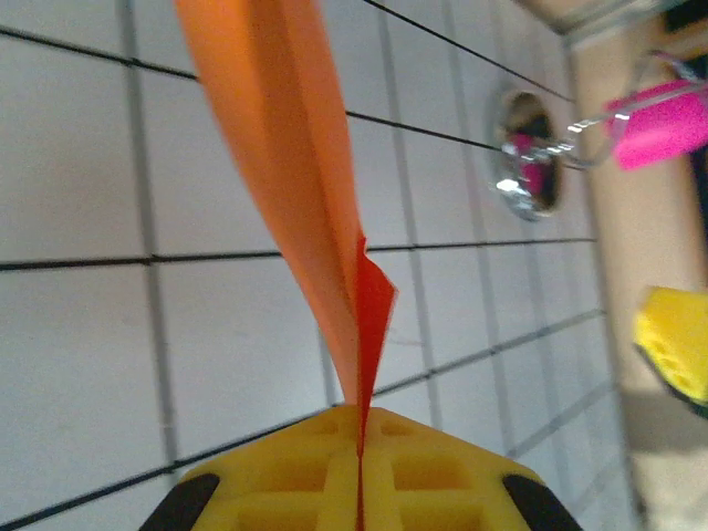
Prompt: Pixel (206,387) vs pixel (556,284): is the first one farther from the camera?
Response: No.

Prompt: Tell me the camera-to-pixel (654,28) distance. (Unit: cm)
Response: About 61.1 centimetres.

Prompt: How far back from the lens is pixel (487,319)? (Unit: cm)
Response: About 40.9 centimetres.

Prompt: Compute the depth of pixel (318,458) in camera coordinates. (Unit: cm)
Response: About 7.0 centimetres.

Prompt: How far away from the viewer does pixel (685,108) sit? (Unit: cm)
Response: About 43.0 centimetres.

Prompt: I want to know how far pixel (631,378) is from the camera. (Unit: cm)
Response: About 64.5 centimetres.

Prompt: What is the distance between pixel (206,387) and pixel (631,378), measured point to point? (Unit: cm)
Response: About 65.5 centimetres.

